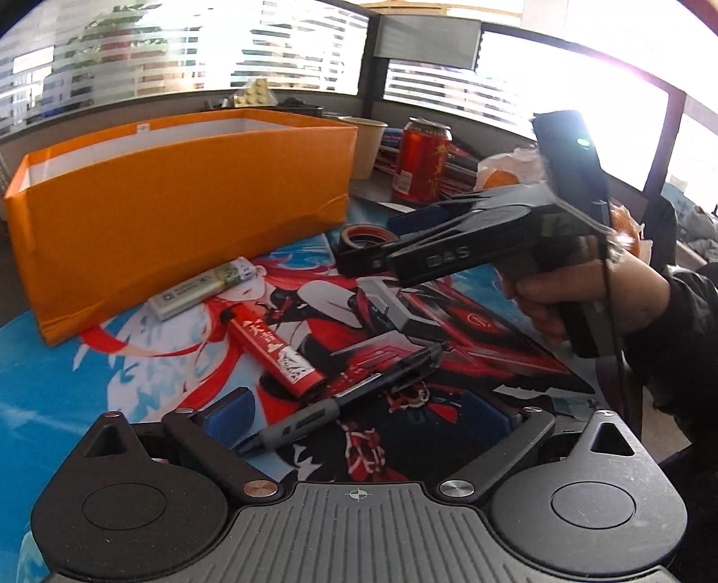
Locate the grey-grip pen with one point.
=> column 341, row 404
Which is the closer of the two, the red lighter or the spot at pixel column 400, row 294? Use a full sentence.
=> Of the two, the red lighter and the spot at pixel column 400, row 294, the one nearest the camera is the red lighter.
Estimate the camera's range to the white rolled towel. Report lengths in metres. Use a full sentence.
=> This photo doesn't show any white rolled towel.
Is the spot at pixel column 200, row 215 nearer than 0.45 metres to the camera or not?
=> yep
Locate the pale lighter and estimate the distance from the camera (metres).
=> column 202, row 289, 0.210 metres
